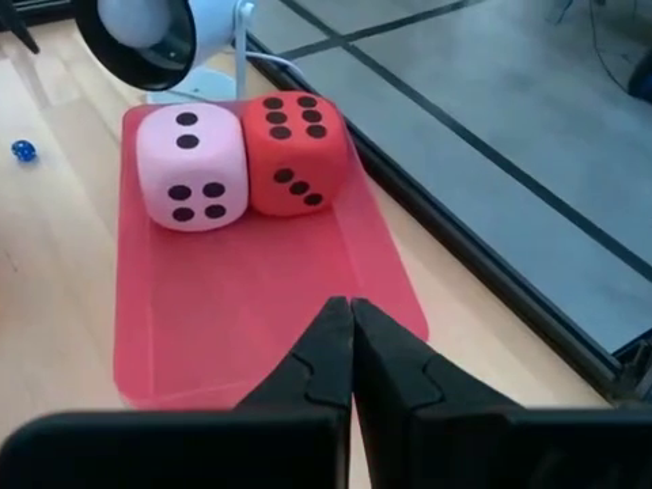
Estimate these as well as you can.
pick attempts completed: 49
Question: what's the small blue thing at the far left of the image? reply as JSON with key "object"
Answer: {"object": "die"}

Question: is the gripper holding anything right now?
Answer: No, the gripper is empty.

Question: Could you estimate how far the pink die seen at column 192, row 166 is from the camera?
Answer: 318 millimetres

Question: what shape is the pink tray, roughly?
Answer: Rectangular with rounded corners

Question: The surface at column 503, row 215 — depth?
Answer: 1687 millimetres

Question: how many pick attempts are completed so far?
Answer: 49 pick attempts

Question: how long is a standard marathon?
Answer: A standard marathon is about 42.2 km long.

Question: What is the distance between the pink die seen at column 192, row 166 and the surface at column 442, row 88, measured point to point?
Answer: 2040 millimetres

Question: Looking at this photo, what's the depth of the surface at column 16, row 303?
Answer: 316 millimetres

